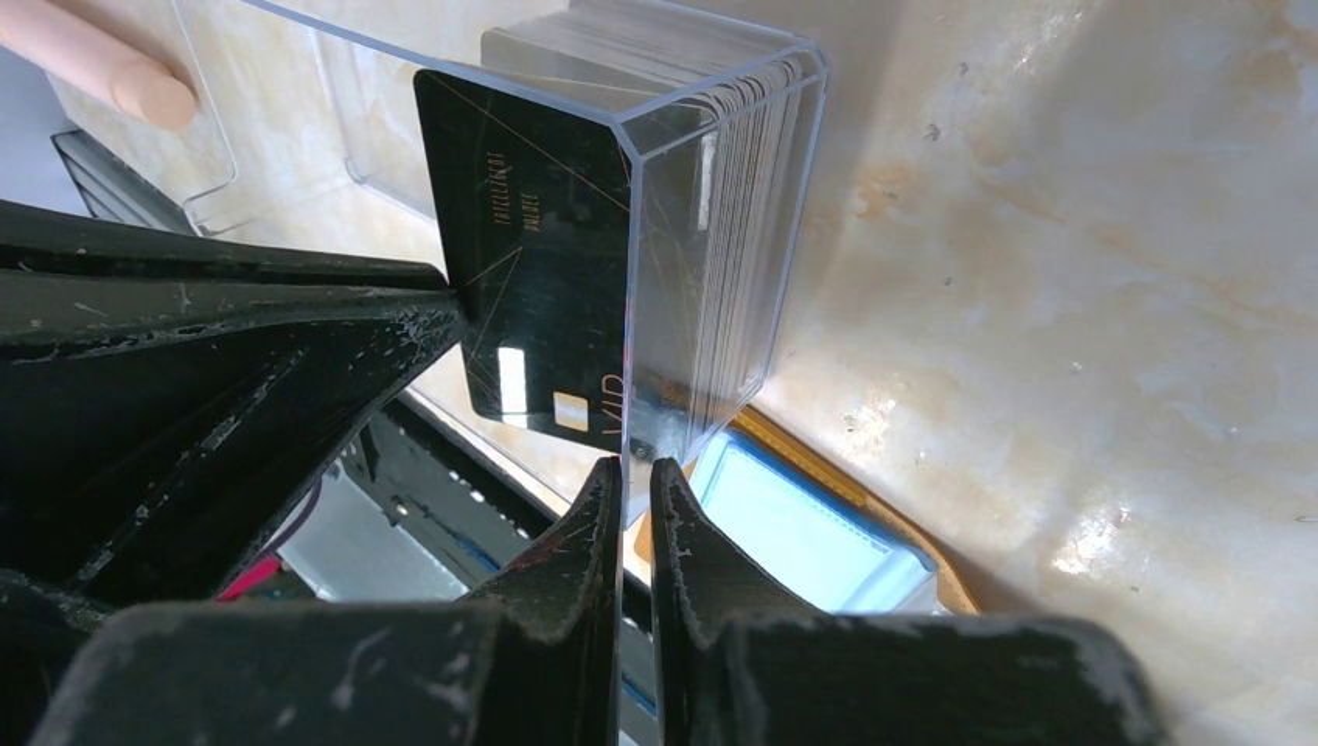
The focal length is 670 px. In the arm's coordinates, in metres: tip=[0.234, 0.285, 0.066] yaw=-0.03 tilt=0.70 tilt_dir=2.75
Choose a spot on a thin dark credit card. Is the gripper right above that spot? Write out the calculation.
Thin dark credit card: pixel (529, 162)
Spot straight below the gripper: (708, 412)
Error right in the picture ≈ -0.021 m
Error up in the picture ≈ 0.064 m
Picture right, in the arm's axes = (cos(yaw), sin(yaw)) = (cos(-0.03), sin(-0.03)) = (1.000, -0.030)
Picture up, in the arm's axes = (-sin(yaw), cos(yaw)) = (0.030, 1.000)
Move = error right * picture right + error up * picture up = -0.021 * (1.000, -0.030) + 0.064 * (0.030, 1.000) = (-0.019, 0.065) m
Target = tip + move = (0.234, 0.285) + (-0.019, 0.065) = (0.215, 0.350) m
Distance to move = sqrt((-0.019)^2 + 0.065^2) = 0.068 m
Lined up (within 0.02 m)? 0.068 >= 0.02, so no
